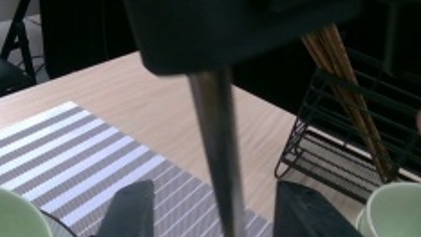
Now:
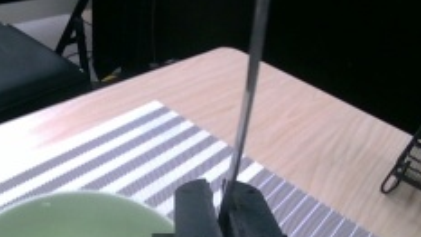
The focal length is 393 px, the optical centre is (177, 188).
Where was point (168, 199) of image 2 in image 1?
[66, 193]
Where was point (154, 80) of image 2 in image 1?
[72, 82]
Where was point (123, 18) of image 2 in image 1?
[74, 22]
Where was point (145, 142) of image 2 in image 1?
[53, 139]
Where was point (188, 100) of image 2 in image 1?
[103, 99]
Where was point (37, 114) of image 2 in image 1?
out of view
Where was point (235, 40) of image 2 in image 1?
hidden
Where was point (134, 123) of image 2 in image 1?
[45, 123]
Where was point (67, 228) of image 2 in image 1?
out of view
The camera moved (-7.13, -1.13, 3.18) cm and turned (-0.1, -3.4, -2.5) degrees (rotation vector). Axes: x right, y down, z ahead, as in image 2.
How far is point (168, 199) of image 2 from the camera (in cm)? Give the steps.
In image 1: (66, 193)
Lens distortion: small
With the camera's turn undone = (66, 193) rotated by (0.1, 3.4, 2.5) degrees = (91, 188)
Disparity in x = 91 - 168 = -77 px
Pixels from centre = 91 - 177 = -86 px
Depth = (focal length * move right - pixels from centre * move ahead) / disparity = (393 * (-7.13) - (-86) * 3.18) / (-77) = (-2802.09 - (-273.48)) / (-77) = -2528.61 / (-77) = 32.8 cm
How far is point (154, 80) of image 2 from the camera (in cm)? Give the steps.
In image 1: (72, 82)
Lens distortion: small
With the camera's turn undone = (72, 82) rotated by (0.1, 3.4, 2.5) degrees = (101, 79)
Disparity in x = 101 - 154 = -53 px
Pixels from centre = 101 - 177 = -76 px
Depth = (focal length * move right - pixels from centre * move ahead) / disparity = (393 * (-7.13) - (-76) * 3.18) / (-53) = (-2802.09 - (-241.68)) / (-53) = -2560.41 / (-53) = 48.3 cm
